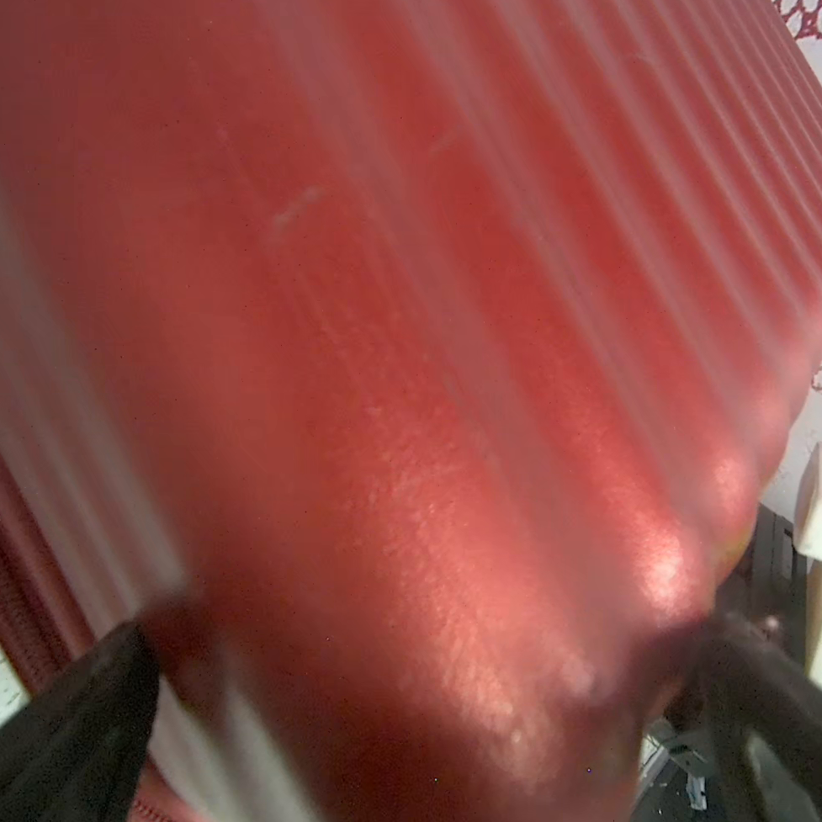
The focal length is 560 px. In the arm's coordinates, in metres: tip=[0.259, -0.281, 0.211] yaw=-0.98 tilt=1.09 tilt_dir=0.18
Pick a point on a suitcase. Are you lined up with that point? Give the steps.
Suitcase: pixel (316, 179)
Going straight down, the gripper lands at: (444, 647)
Gap right in the image ~ -0.044 m
Gap up in the image ~ 0.053 m
Image right, in the arm's axes = (cos(yaw), sin(yaw)) = (cos(-0.98), sin(-0.98)) = (0.557, -0.830)
Image up, in the arm's axes = (-sin(yaw), cos(yaw)) = (0.830, 0.557)
Move = gap right * image right + gap up * image up = -0.044 * (0.557, -0.830) + 0.053 * (0.830, 0.557) = (0.019, 0.066) m
Target = tip + move = (0.259, -0.281) + (0.019, 0.066) = (0.278, -0.215) m
Length of the move = sqrt(0.019**2 + 0.066**2) = 0.069 m
Lined up (within 0.02 m)? 0.069 >= 0.02, so no
